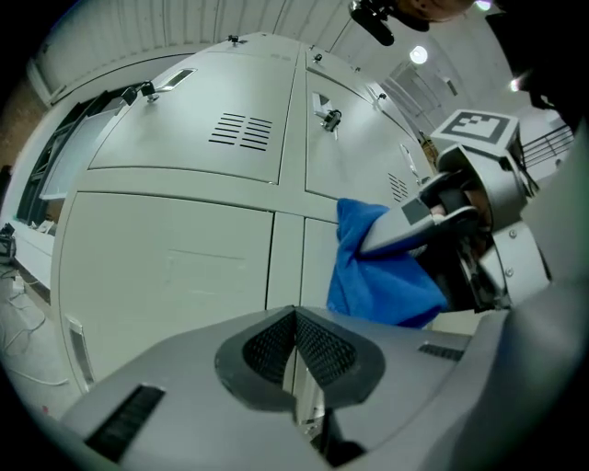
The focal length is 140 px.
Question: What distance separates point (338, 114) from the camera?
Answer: Approx. 6.2 inches

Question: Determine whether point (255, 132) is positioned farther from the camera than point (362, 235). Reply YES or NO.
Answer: YES

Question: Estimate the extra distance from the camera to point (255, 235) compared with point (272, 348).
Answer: Approx. 1.9 inches

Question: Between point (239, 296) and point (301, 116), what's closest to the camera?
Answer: Point (239, 296)

